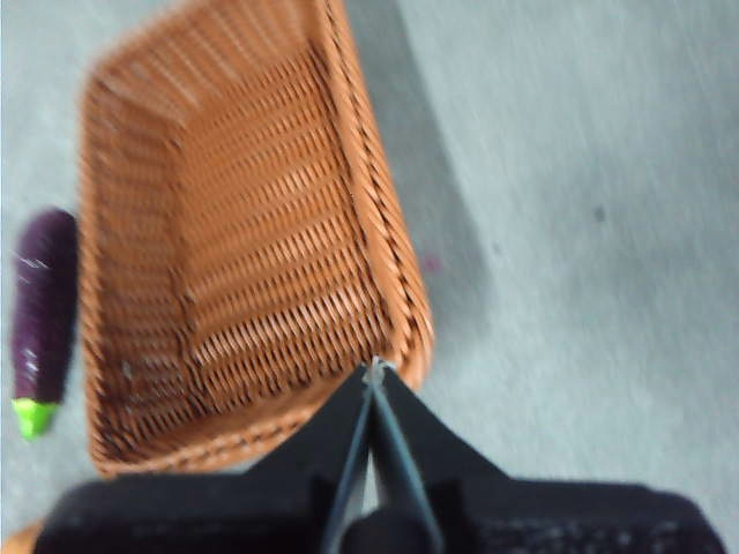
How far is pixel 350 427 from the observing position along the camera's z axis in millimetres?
94

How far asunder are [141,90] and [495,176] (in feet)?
0.784

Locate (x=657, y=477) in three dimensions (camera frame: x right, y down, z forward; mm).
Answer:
(119, 86, 223)

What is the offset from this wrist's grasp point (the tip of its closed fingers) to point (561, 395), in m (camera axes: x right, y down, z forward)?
(0.086, 0.031, 0.112)

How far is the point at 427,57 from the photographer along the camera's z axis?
32.5cm

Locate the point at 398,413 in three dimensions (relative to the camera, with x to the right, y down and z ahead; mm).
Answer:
(4, 27, 100)

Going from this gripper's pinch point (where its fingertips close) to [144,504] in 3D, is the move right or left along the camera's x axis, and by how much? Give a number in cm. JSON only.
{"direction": "left", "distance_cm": 2.4}

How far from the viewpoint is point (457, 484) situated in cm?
5.8

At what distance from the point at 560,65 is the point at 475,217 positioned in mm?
98

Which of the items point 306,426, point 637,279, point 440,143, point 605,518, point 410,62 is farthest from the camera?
point 410,62

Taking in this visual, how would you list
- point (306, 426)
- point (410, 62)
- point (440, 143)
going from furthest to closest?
point (410, 62), point (440, 143), point (306, 426)

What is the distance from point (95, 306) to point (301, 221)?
0.396ft

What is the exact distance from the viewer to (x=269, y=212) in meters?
0.325

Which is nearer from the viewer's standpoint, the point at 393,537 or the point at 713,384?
the point at 393,537

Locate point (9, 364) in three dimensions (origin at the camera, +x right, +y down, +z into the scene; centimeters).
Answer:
(-28.0, 6.7, 39.6)

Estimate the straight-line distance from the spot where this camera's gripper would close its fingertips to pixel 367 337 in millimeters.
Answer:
146

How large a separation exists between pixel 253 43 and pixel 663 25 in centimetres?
24.5

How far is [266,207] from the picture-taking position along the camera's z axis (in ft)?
1.072

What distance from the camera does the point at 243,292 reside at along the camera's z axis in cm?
31.5

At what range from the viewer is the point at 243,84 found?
364mm

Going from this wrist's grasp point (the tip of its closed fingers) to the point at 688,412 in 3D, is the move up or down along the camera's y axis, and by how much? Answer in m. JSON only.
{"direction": "down", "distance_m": 0.033}

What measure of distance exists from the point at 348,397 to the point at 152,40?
327mm

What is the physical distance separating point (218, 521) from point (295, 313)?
0.810 feet

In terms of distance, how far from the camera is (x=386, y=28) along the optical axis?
34.4 centimetres

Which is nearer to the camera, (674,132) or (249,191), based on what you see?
(674,132)

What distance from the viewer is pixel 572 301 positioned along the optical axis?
25.4 centimetres

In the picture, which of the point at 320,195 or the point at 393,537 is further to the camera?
the point at 320,195
